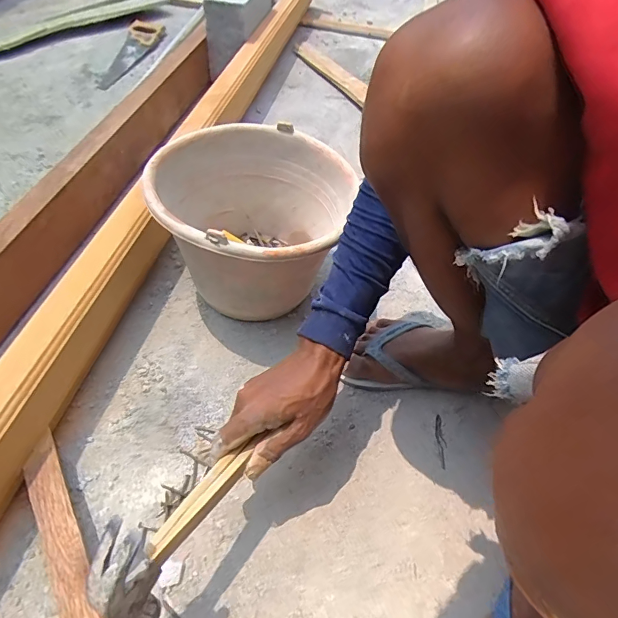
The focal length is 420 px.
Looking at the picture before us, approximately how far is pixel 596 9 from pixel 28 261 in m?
0.673

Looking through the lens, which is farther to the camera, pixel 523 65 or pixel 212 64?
pixel 212 64

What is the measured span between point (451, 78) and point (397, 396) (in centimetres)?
44.4

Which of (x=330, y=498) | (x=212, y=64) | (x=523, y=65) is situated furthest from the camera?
(x=212, y=64)

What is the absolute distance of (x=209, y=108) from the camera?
32.03 inches

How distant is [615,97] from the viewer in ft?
0.644

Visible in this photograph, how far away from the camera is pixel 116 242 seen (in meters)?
0.561

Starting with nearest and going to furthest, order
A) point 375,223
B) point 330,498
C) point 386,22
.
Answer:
1. point 375,223
2. point 330,498
3. point 386,22

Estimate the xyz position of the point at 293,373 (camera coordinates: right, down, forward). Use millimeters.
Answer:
(-16, 64, 420)

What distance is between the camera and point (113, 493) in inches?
18.95

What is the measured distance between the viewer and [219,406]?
21.95 inches

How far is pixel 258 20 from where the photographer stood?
3.472 ft

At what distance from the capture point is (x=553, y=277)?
0.307 meters

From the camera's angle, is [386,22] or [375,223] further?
[386,22]

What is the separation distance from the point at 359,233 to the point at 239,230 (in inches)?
13.06

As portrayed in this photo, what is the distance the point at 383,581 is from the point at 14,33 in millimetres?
1464

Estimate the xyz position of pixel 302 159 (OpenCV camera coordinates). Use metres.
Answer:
(-0.009, -0.225, 0.632)

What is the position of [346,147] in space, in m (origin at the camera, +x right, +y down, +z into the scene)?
(0.086, -0.375, 0.974)

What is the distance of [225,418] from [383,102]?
425 mm

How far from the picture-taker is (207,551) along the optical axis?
0.455 metres

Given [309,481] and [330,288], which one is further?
[309,481]

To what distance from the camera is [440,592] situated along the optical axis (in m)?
0.455

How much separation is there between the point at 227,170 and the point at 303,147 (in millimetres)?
121
